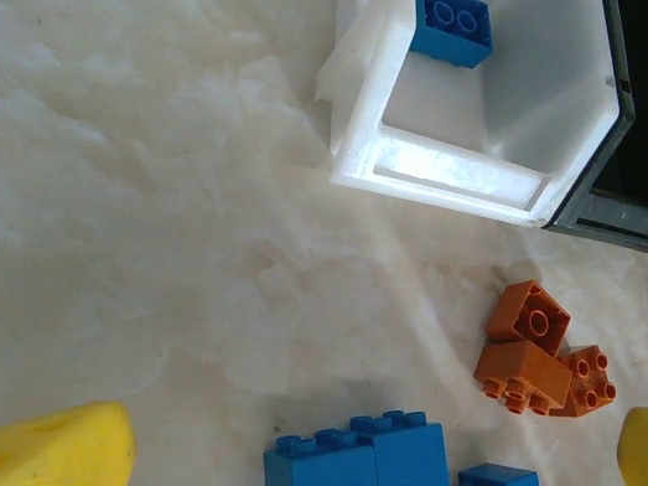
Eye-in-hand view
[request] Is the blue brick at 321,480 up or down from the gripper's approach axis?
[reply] down
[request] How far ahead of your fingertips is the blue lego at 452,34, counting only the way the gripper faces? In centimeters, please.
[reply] approx. 22.8cm
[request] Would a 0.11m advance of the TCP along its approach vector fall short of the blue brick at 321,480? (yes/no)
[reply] no
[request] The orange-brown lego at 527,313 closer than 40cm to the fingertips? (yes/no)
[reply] yes
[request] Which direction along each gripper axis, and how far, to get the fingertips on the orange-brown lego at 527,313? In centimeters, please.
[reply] 7.6cm right, then 6.3cm down, then 13.8cm forward
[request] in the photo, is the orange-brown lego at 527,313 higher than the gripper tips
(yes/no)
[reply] yes
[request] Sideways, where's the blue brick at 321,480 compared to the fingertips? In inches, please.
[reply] 0.7in left
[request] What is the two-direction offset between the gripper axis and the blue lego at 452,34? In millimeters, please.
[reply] 42mm right, then 62mm up
